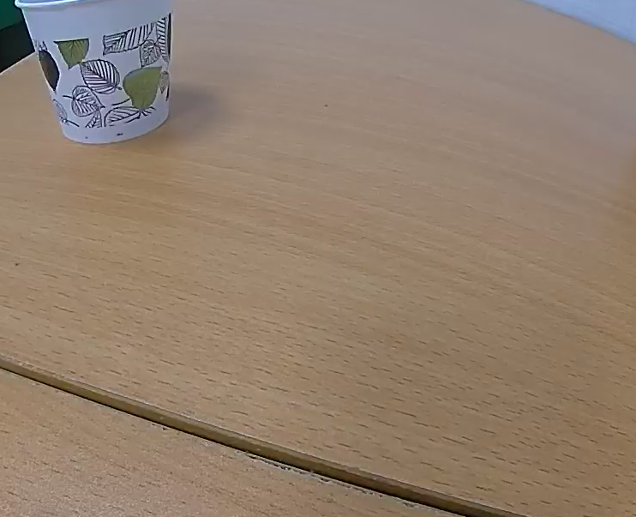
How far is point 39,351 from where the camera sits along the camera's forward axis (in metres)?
0.141

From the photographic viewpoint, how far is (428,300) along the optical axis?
0.573ft

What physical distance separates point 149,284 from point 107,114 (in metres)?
0.103

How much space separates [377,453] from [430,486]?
0.056 feet

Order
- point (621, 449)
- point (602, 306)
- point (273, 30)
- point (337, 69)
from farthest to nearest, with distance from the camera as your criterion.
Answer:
point (273, 30) → point (337, 69) → point (602, 306) → point (621, 449)

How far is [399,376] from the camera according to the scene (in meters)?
0.150

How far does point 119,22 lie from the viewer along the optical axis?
19.7cm

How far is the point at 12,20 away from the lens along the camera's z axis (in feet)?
2.400

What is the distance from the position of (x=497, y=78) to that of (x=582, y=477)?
0.985 ft

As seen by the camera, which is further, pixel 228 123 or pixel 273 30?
pixel 273 30

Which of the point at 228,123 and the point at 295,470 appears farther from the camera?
the point at 228,123

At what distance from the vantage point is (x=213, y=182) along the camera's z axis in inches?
8.29

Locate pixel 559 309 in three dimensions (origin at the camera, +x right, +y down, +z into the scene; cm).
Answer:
(9.0, 1.5, 18.1)

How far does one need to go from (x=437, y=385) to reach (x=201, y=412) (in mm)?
69

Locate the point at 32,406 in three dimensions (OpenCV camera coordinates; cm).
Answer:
(-8.0, 3.9, 12.8)

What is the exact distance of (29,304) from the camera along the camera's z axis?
0.505 ft

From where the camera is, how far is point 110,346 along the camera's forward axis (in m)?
0.146

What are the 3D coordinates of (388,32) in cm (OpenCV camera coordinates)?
(6.2, -18.6, 40.2)

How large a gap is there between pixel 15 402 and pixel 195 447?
0.056 metres

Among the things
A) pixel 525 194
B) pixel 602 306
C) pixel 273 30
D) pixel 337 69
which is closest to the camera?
pixel 602 306

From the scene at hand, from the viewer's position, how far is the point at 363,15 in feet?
1.432

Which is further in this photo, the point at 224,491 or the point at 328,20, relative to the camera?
the point at 328,20

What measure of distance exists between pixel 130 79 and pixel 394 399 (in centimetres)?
17.5
